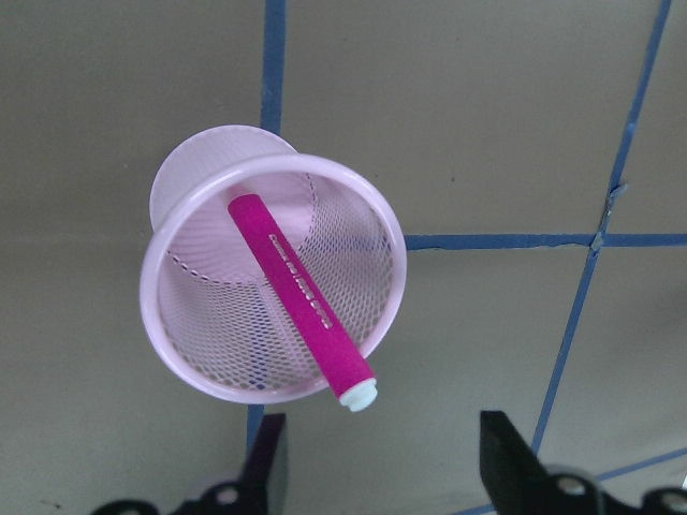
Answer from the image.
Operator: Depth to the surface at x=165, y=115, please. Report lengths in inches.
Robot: approximately 8.8 inches
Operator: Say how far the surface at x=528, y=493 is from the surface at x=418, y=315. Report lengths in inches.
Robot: approximately 8.2 inches
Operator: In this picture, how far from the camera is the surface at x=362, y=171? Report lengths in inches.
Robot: approximately 10.6 inches
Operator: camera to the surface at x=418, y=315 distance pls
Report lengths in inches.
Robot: approximately 12.6 inches
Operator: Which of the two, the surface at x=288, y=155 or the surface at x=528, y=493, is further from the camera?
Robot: the surface at x=288, y=155
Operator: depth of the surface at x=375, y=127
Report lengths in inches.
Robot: approximately 10.3 inches
